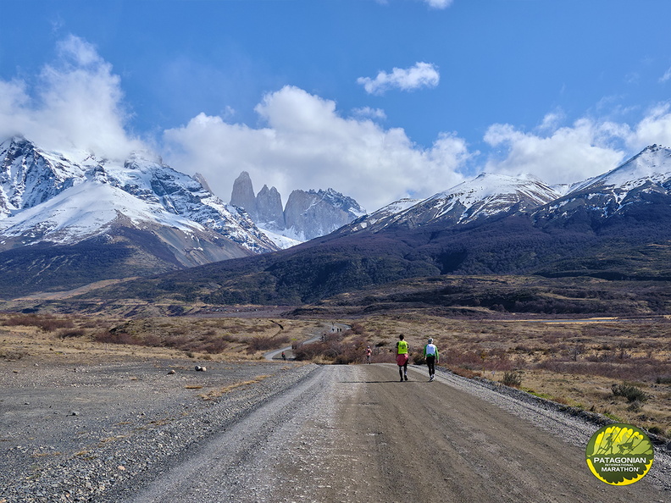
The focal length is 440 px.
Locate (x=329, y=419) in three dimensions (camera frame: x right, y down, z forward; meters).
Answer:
(-0.14, 4.27, 11.13)

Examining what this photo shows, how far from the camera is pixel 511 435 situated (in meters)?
9.49

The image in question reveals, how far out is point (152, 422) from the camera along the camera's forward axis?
11375 millimetres

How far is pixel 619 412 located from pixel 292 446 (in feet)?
37.4

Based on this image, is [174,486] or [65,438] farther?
[65,438]

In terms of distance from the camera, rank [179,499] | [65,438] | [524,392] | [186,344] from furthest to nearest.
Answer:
[186,344], [524,392], [65,438], [179,499]

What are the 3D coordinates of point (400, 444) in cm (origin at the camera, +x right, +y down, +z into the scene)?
(128, 381, 863)

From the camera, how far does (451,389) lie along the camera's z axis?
16.8m

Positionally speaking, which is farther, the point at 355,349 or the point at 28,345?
the point at 355,349

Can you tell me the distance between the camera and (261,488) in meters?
6.45

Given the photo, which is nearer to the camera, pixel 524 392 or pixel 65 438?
pixel 65 438

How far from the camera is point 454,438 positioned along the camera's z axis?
9.13m

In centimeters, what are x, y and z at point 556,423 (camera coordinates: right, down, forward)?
(546, 426, 1084)

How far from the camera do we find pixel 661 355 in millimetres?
36688

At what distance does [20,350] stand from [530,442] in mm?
27693

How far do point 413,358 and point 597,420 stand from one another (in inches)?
943

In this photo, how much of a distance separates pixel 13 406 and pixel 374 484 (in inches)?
487

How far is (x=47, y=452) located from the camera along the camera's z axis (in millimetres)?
8578

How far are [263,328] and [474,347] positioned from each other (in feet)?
137

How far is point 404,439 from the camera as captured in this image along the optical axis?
9062 mm

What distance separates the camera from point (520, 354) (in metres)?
39.6

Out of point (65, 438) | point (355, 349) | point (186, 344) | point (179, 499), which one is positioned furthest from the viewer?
point (186, 344)

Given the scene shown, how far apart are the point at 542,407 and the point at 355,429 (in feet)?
23.0
